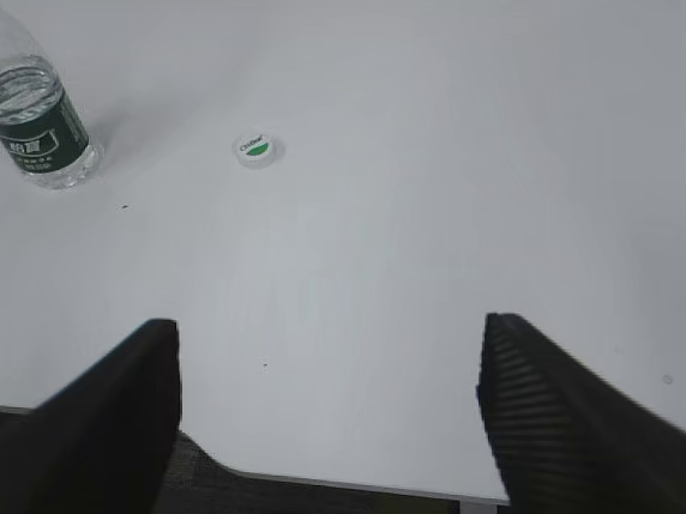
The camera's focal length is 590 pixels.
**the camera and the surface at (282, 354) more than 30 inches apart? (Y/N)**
N

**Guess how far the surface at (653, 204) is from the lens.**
46.0 centimeters

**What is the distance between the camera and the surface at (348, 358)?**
39.4 centimeters

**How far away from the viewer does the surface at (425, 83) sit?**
53.4 centimeters

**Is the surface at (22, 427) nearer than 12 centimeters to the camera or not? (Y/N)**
Y

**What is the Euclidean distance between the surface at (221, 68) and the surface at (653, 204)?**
38.8 centimeters

